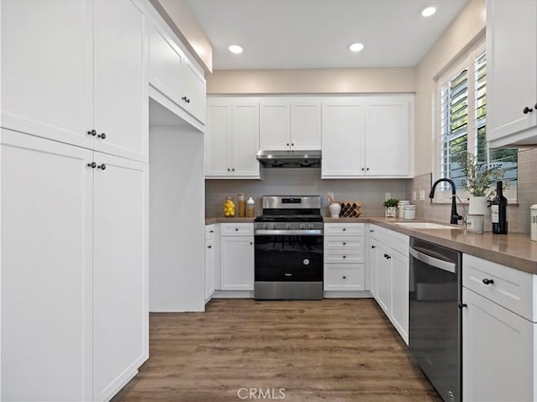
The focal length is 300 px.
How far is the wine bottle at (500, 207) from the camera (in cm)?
177.6
